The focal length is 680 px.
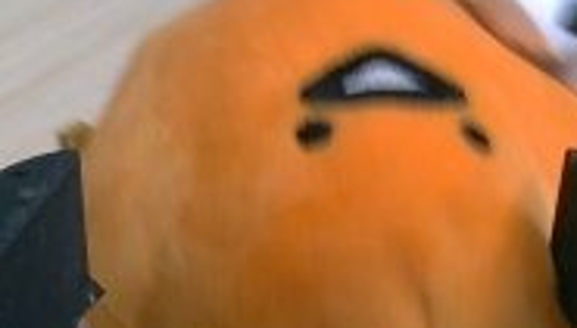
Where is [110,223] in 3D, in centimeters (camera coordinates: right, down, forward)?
(-3.1, 1.0, 11.5)

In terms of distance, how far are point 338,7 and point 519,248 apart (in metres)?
0.06

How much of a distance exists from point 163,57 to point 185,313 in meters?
0.06

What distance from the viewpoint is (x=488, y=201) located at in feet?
0.33

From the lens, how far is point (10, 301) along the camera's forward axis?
7.1 cm

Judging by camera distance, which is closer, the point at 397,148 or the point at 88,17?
the point at 397,148

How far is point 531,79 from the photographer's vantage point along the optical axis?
0.451 feet

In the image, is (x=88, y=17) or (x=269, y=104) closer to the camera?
(x=269, y=104)

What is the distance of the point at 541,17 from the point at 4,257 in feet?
0.39

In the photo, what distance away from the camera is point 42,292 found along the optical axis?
3.15 inches

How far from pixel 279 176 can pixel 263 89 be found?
17mm

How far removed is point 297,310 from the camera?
9.5 centimetres

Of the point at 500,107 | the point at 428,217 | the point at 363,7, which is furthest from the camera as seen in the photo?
the point at 363,7

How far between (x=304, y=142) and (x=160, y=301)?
0.106 feet

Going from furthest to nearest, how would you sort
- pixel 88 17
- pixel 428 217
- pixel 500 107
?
pixel 88 17 > pixel 500 107 > pixel 428 217

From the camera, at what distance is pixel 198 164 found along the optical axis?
0.11 meters

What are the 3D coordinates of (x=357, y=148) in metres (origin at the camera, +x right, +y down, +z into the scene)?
(0.010, -0.002, 0.103)

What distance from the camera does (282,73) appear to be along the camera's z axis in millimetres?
119

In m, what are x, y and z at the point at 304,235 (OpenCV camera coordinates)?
(0.002, 0.011, 0.106)

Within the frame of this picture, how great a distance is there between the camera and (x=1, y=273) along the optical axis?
0.07 meters

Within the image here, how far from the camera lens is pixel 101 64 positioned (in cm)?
25.4

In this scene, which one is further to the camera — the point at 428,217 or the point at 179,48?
the point at 179,48
